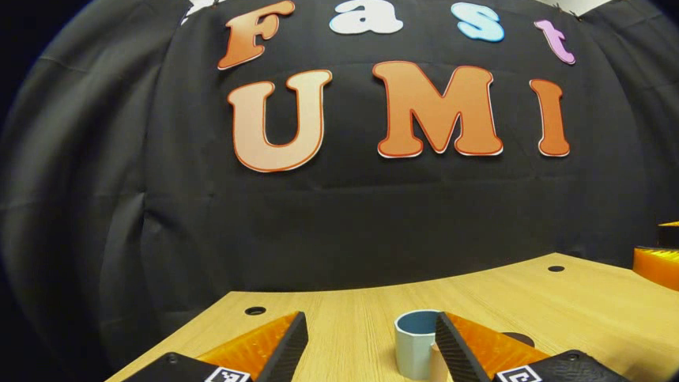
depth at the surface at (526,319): 304 millimetres
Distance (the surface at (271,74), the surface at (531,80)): 894 millimetres
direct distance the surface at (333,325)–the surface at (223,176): 582 millimetres
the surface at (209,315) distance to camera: 536 millimetres
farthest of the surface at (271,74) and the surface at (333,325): The surface at (271,74)
